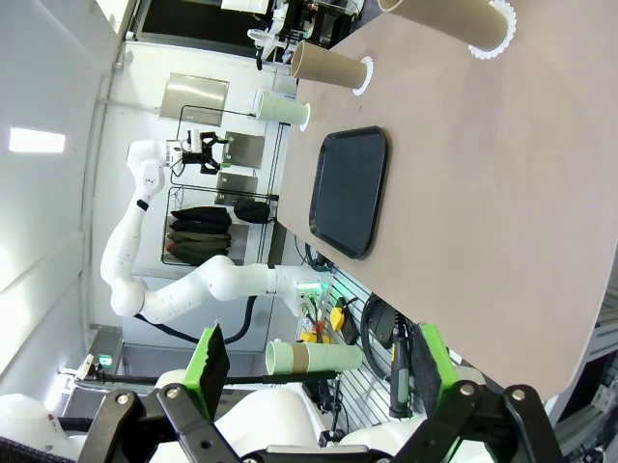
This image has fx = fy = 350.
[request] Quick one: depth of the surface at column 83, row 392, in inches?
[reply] It's roughly 119.3 in from the lens.
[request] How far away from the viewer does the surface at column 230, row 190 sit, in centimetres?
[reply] It's 442.1 cm away.
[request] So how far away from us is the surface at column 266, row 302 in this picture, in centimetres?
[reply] Around 455.0 cm.
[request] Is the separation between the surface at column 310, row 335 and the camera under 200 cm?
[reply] Yes.
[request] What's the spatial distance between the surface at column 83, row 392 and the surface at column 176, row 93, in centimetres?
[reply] About 386.8 cm, straight-line.
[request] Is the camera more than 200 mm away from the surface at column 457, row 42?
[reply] Yes.
